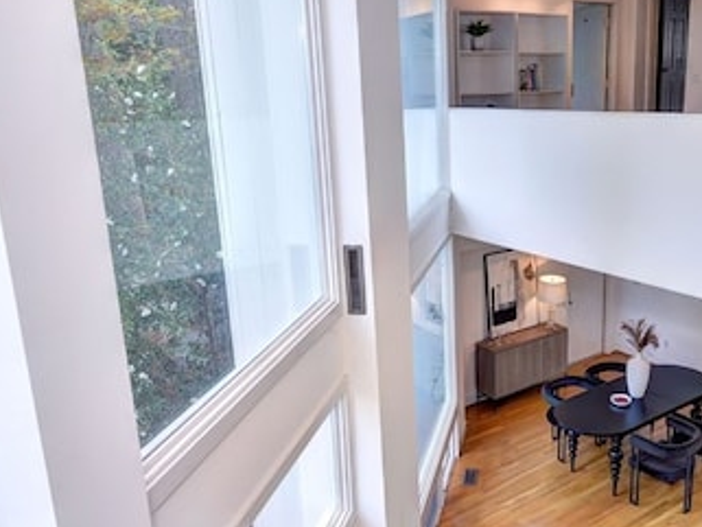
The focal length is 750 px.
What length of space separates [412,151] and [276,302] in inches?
160

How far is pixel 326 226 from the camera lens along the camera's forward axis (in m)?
3.17

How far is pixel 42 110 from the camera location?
132 centimetres

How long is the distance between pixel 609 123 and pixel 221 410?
4.71 m

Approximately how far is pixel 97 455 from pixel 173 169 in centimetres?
89

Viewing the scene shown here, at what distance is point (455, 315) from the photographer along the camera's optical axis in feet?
28.1

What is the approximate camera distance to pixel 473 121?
726 cm

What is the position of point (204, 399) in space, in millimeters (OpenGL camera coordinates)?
(-390, -374, -2095)

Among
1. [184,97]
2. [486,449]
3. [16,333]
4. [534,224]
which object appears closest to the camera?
[16,333]

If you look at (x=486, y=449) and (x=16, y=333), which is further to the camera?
(x=486, y=449)

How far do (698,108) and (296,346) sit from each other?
7.76 metres

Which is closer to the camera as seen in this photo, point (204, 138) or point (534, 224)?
point (204, 138)

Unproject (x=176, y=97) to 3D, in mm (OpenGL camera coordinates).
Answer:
(-445, 428, -2107)

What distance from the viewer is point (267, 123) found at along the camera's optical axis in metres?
2.76

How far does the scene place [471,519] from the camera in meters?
6.89

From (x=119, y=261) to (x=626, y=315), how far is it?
1007cm

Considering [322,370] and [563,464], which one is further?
[563,464]

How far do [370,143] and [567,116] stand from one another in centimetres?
352

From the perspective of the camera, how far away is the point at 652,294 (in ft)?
33.7

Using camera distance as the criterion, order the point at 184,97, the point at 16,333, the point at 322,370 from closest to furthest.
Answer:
the point at 16,333, the point at 184,97, the point at 322,370

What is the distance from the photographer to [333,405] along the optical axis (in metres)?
3.14

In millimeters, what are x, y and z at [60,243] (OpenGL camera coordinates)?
(-475, 27, -1347)

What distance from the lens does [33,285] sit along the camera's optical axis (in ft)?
4.19
